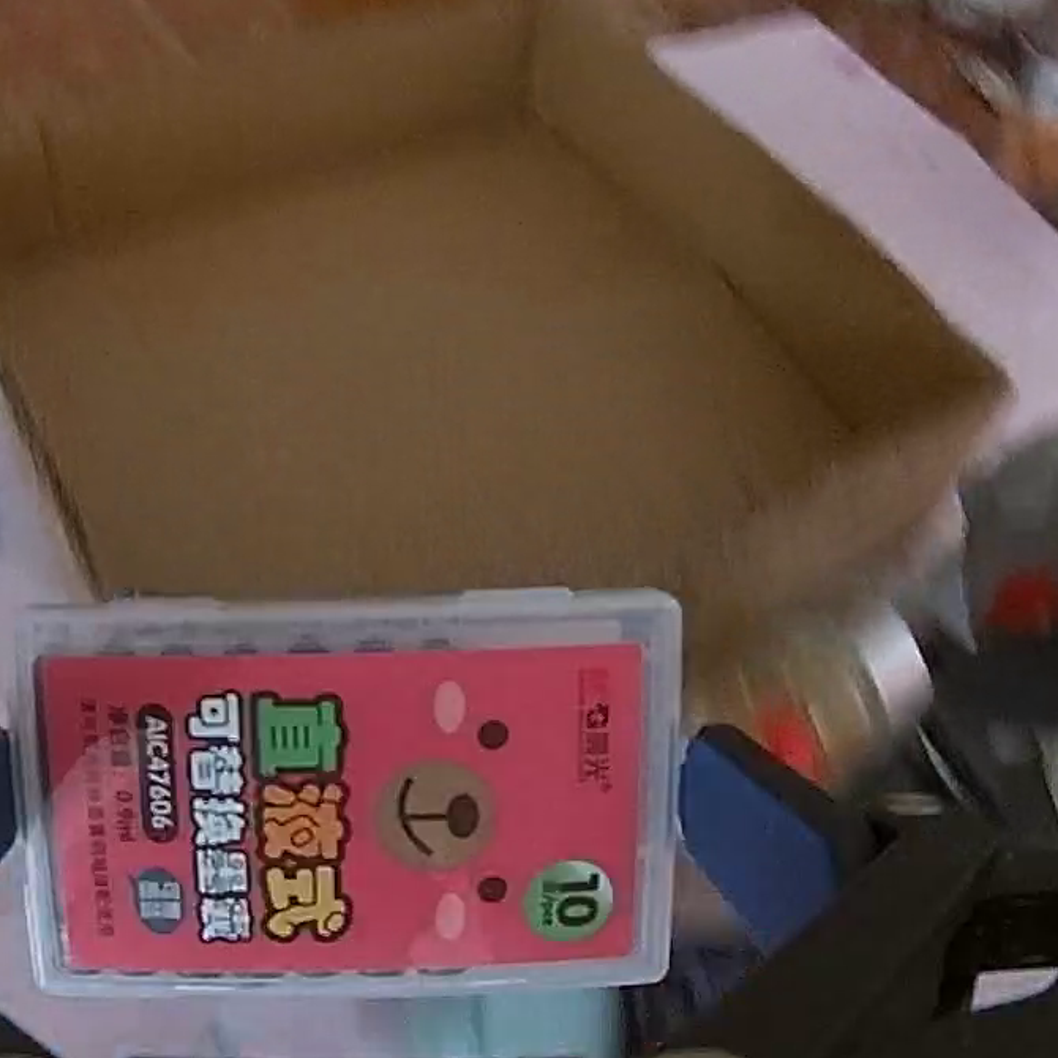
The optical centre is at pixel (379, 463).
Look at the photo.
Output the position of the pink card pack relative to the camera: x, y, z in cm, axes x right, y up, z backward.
0.8, -4.0, -13.8
